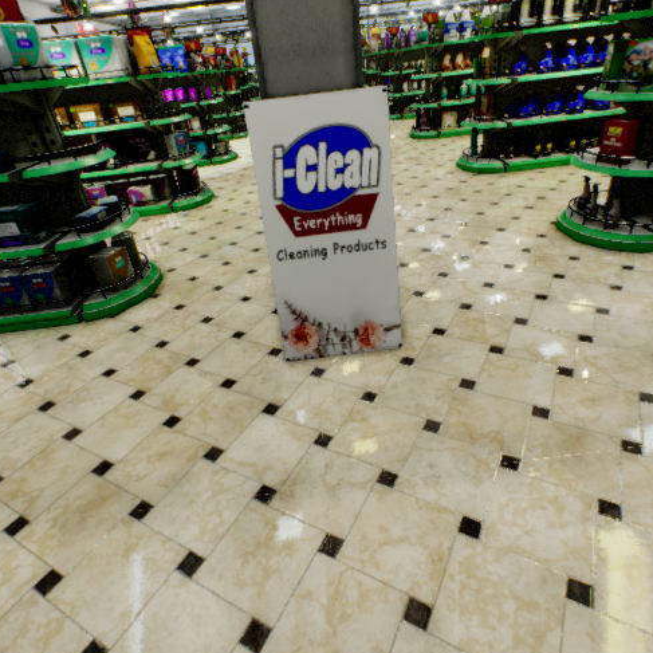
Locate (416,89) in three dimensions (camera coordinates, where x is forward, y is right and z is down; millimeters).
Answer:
(13089, 2781, -7339)

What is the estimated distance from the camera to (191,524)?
2084 mm

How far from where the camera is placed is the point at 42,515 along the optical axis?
7.30 ft

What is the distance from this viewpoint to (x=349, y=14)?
103 inches

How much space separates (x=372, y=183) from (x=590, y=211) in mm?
2911

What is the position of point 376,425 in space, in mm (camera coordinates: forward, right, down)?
(2498, 290, 574)

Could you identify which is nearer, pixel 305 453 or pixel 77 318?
pixel 305 453

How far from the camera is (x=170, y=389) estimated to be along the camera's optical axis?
2998mm

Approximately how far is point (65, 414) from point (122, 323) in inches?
46.5

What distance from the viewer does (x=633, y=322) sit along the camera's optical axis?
3.07 m

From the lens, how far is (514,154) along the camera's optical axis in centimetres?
715

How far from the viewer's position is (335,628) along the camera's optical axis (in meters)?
1.64

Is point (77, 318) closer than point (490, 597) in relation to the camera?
No

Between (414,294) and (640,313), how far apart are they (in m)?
1.68

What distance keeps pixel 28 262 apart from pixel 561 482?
15.0 ft

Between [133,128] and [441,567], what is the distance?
7347 mm

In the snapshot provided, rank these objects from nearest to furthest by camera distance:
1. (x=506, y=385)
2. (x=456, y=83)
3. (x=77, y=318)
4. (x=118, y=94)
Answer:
1. (x=506, y=385)
2. (x=77, y=318)
3. (x=118, y=94)
4. (x=456, y=83)

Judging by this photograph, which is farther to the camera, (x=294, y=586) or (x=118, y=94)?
(x=118, y=94)

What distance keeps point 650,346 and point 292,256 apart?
2452 mm

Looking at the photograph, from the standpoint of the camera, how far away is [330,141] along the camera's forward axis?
2589 mm

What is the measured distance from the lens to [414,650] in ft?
5.10

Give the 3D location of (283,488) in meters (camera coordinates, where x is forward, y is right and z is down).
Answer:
(2.20, -0.22, 0.82)

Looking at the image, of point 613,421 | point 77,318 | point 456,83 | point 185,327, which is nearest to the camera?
point 613,421
